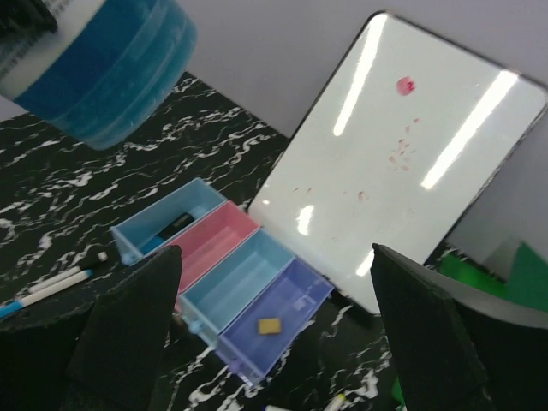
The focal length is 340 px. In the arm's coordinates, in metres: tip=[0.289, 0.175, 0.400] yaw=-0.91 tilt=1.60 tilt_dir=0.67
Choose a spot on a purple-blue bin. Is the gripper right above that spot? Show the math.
Purple-blue bin: pixel (292, 299)
Going straight down, the gripper lands: below the picture
Error right in the picture ≈ 0.101 m
Error up in the picture ≈ 0.172 m
Picture right, in the arm's axes = (cos(yaw), sin(yaw)) = (cos(-0.91), sin(-0.91)) = (0.614, -0.790)
Picture up, in the arm's axes = (-sin(yaw), cos(yaw)) = (0.790, 0.614)
Move = error right * picture right + error up * picture up = 0.101 * (0.614, -0.790) + 0.172 * (0.790, 0.614) = (0.198, 0.026) m
New position = tip + move = (0.289, 0.175) + (0.198, 0.026) = (0.487, 0.201) m
Length of the move = sqrt(0.198^2 + 0.026^2) = 0.200 m
Lined up (within 0.02 m)? 0.200 >= 0.02, so no
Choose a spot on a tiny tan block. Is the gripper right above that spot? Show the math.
Tiny tan block: pixel (269, 325)
Going straight down, the gripper lands: below the picture
Error right in the picture ≈ 0.061 m
Error up in the picture ≈ 0.120 m
Picture right, in the arm's axes = (cos(yaw), sin(yaw)) = (cos(-0.91), sin(-0.91)) = (0.614, -0.790)
Picture up, in the arm's axes = (-sin(yaw), cos(yaw)) = (0.790, 0.614)
Move = error right * picture right + error up * picture up = 0.061 * (0.614, -0.790) + 0.120 * (0.790, 0.614) = (0.132, 0.025) m
New position = tip + move = (0.289, 0.175) + (0.132, 0.025) = (0.421, 0.200) m
Length of the move = sqrt(0.132^2 + 0.025^2) = 0.134 m
Lined up (within 0.02 m)? 0.134 >= 0.02, so no
